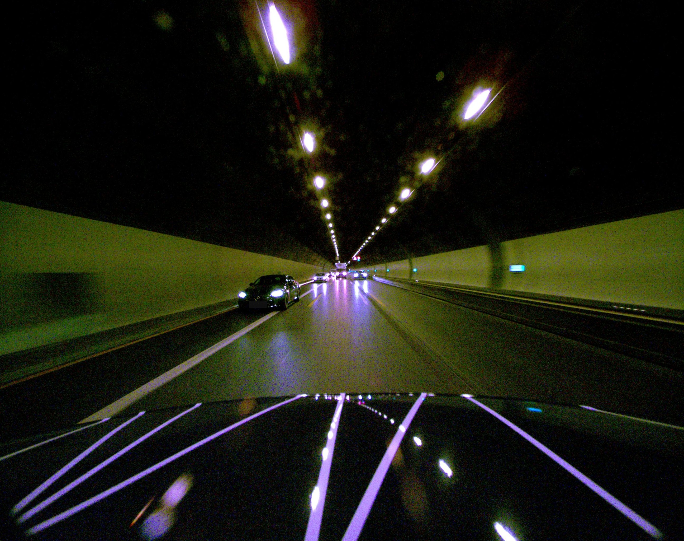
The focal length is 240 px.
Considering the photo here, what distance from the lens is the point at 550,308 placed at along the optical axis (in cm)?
895

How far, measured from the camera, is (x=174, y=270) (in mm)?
9651

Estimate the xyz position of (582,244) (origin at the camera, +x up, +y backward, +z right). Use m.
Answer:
(1.20, -10.01, 9.97)

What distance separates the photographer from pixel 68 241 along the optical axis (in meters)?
5.87

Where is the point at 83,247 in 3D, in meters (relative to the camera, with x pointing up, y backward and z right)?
(0.67, -6.22, -6.73)

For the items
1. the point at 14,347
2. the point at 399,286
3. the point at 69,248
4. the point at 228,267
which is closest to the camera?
the point at 14,347

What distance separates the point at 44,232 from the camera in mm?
5380

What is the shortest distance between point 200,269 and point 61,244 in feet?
18.7

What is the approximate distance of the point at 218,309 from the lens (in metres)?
11.0

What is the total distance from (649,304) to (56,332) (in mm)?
16676

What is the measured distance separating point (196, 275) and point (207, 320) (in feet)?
10.9

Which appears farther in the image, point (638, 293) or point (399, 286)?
point (399, 286)

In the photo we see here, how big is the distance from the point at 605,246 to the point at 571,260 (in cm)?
154

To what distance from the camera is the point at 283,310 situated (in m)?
9.79

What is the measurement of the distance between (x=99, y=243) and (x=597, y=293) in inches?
669

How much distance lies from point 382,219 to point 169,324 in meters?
24.4

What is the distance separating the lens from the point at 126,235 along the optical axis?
7370mm

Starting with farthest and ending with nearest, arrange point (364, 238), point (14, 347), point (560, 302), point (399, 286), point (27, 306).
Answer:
point (364, 238) → point (399, 286) → point (560, 302) → point (27, 306) → point (14, 347)

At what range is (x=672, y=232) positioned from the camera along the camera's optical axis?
7236 millimetres

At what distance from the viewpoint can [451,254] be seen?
870 inches

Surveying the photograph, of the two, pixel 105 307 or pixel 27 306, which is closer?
pixel 27 306

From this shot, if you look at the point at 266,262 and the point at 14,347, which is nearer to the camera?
the point at 14,347

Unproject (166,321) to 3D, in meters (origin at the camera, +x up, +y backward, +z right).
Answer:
(-1.67, -8.37, -6.16)
